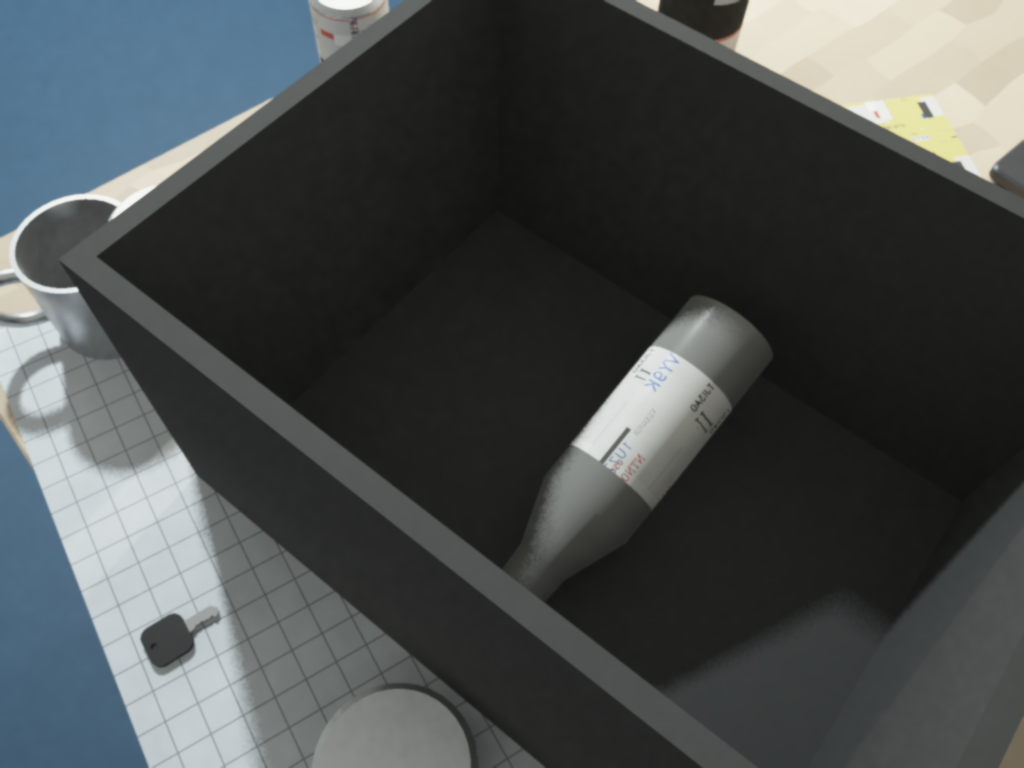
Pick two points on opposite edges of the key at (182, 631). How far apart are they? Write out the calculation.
True span ~ 2.4 cm
Edge pixels: (171, 613), (192, 648)
Apparent span = sqrt((192 - 171)**2 + (648 - 613)**2) = 41 px
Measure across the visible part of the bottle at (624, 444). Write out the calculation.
True span ~ 5.8 cm
Edge pixels: (592, 419), (672, 483)
Apparent span = sqrt((672 - 592)**2 + (483 - 419)**2) = 102 px
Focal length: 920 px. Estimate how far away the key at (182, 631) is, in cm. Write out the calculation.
Depth = focal length * true span / apparent span = 920 * 2.4 / 41 = 53.9 cm
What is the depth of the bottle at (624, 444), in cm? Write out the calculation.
Depth = focal length * true span / apparent span = 920 * 5.8 / 102 = 52.3 cm
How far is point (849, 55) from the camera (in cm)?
80.0
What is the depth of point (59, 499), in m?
0.571
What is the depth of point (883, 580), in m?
0.556
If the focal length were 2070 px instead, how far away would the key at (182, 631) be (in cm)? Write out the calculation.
Depth = focal length * true span / apparent span = 2070 * 2.4 / 41 = 121.2 cm
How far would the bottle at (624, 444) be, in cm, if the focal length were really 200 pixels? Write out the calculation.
Depth = focal length * true span / apparent span = 200 * 5.8 / 102 = 11.4 cm
